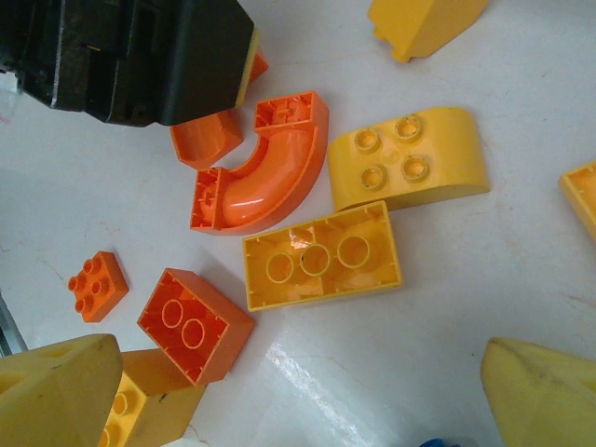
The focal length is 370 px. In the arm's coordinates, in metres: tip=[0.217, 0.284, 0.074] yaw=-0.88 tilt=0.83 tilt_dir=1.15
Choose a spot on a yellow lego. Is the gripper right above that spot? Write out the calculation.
Yellow lego: pixel (321, 254)
Where the gripper would land: (368, 342)
Error right in the picture: about -0.012 m
Error up in the picture: about 0.034 m
Picture right, in the arm's axes = (cos(yaw), sin(yaw)) = (cos(-0.88), sin(-0.88)) = (0.637, -0.771)
Picture up, in the arm's axes = (-sin(yaw), cos(yaw)) = (0.771, 0.637)
Move = error right * picture right + error up * picture up = -0.012 * (0.637, -0.771) + 0.034 * (0.771, 0.637) = (0.019, 0.031) m
New position = tip + move = (0.217, 0.284) + (0.019, 0.031) = (0.236, 0.315) m
Distance to move = sqrt(0.019^2 + 0.031^2) = 0.036 m
Lined up (within 0.02 m)? 0.036 >= 0.02, so no
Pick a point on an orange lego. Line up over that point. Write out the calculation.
Orange lego: pixel (194, 324)
Where the gripper would land: (368, 342)
Error right in the picture: about -0.075 m
Error up in the picture: about 0.006 m
Picture right, in the arm's axes = (cos(yaw), sin(yaw)) = (cos(-0.88), sin(-0.88)) = (0.637, -0.771)
Picture up, in the arm's axes = (-sin(yaw), cos(yaw)) = (0.771, 0.637)
Move = error right * picture right + error up * picture up = -0.075 * (0.637, -0.771) + 0.006 * (0.771, 0.637) = (-0.043, 0.062) m
New position = tip + move = (0.217, 0.284) + (-0.043, 0.062) = (0.174, 0.346) m
Distance to move = sqrt((-0.043)^2 + 0.062^2) = 0.075 m
Lined up before moving (within 0.02 m)? 0.075 >= 0.02, so no
